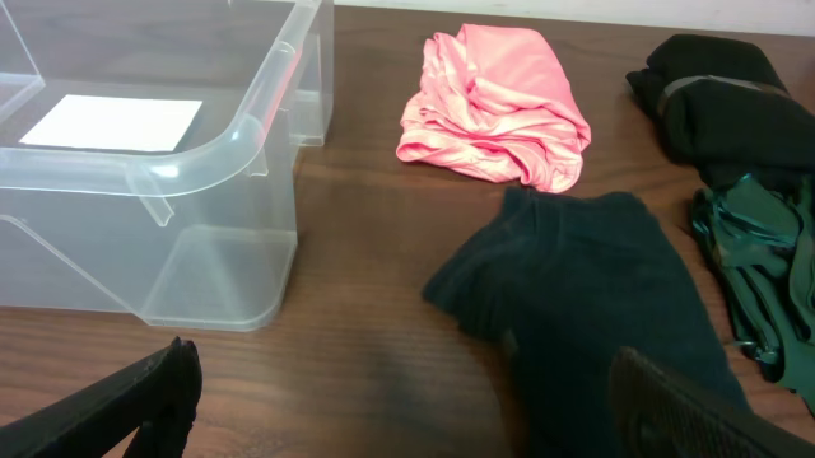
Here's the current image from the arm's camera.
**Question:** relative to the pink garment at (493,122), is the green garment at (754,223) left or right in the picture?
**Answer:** right

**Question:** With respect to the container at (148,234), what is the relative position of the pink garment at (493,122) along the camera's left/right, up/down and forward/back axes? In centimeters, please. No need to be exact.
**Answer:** right: 17 cm, up: 8 cm and forward: 17 cm

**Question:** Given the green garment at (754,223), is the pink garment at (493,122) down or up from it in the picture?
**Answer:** up

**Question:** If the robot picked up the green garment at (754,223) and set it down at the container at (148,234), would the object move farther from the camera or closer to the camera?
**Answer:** closer

